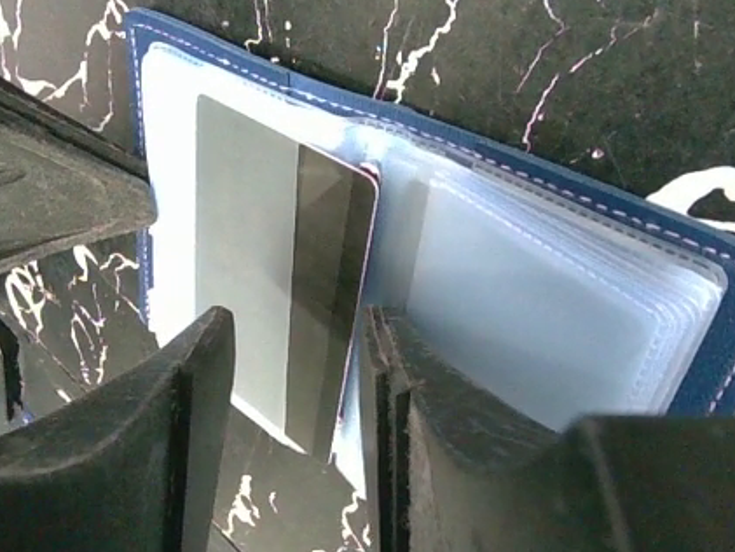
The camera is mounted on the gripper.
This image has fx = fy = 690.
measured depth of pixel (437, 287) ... 0.134 meters
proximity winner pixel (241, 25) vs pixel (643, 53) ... pixel (643, 53)
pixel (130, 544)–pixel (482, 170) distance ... 0.085 meters
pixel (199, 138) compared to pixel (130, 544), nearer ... pixel (130, 544)
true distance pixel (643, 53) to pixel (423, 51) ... 0.040 meters
